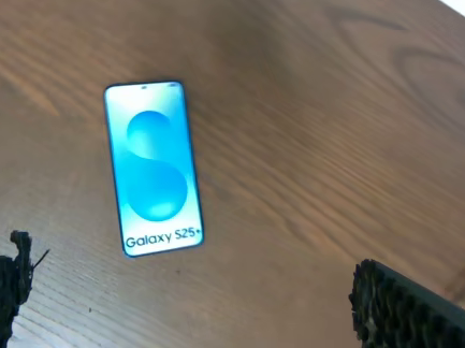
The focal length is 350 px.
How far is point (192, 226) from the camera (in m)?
0.32
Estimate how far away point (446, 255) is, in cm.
39.0
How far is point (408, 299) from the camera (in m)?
0.07
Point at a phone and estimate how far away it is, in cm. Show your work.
Position in the image: (155, 172)
Opposite edges: (143, 84), (164, 250)
Span in the image = √((164 - 143)² + (250 - 84)²) = 167 px
True span ≈ 15.4 cm
Distance = focal length · true span / span in the image = 350 · 15.4 / 167 = 32.3 cm
